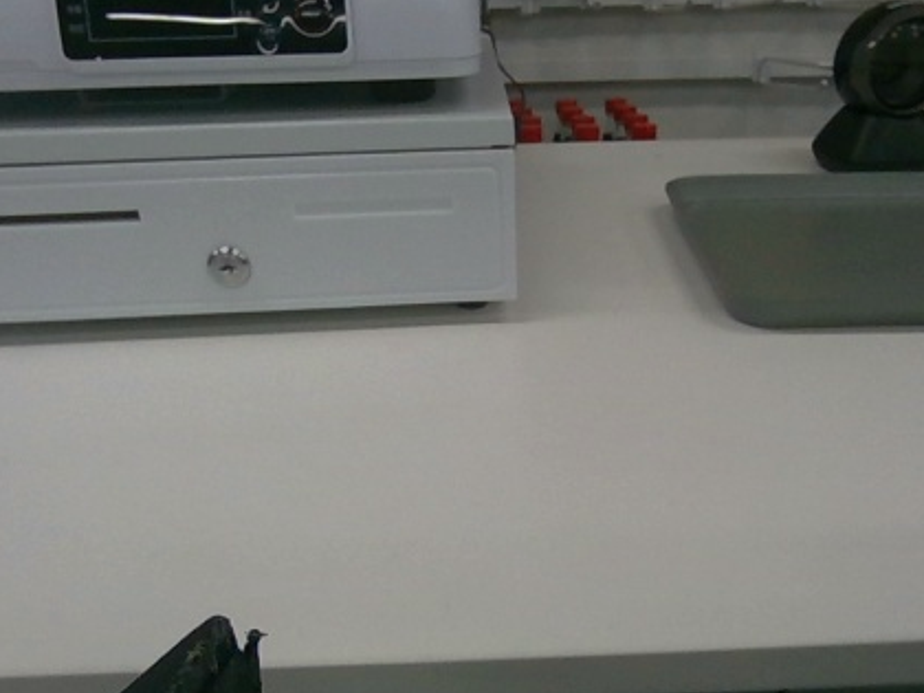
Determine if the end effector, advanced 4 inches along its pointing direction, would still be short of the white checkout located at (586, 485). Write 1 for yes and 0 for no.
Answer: 1
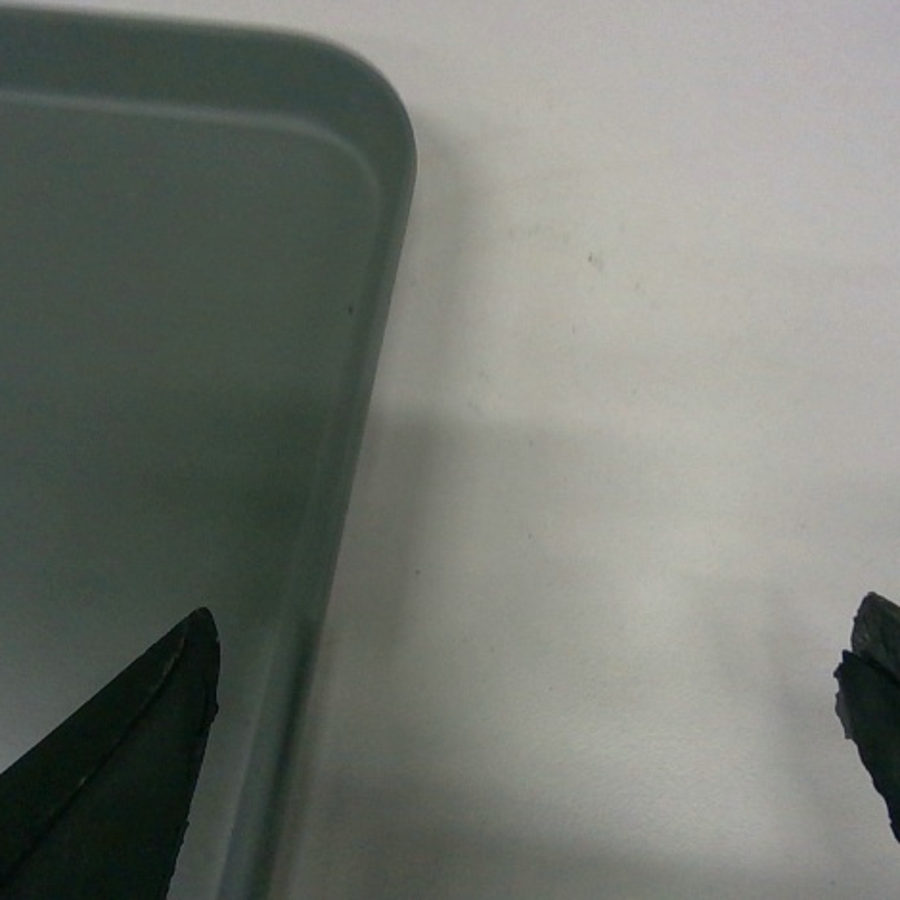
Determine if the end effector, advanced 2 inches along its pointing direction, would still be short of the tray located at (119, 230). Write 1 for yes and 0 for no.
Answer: 1
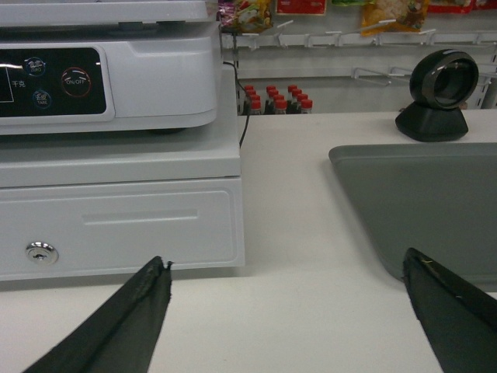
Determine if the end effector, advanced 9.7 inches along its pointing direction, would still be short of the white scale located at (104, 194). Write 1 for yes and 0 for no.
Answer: 0
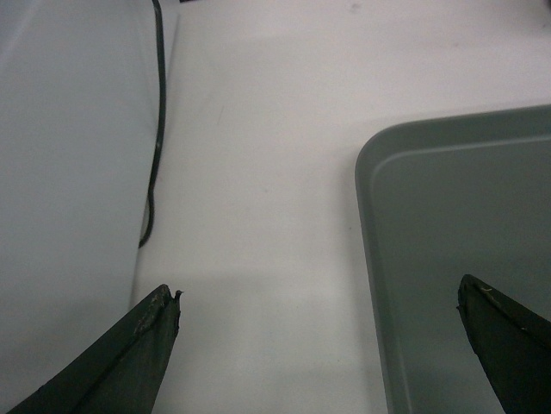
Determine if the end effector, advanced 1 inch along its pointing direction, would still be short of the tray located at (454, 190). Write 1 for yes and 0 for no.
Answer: 1
